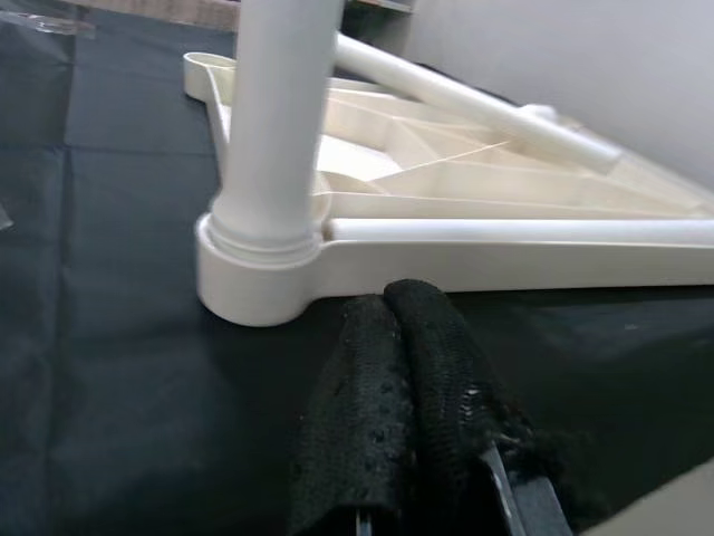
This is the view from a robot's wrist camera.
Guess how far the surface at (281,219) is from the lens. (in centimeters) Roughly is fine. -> 18 cm.
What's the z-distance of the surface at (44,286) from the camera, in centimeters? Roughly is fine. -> 19 cm.
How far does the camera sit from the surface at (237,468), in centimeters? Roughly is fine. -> 15 cm.
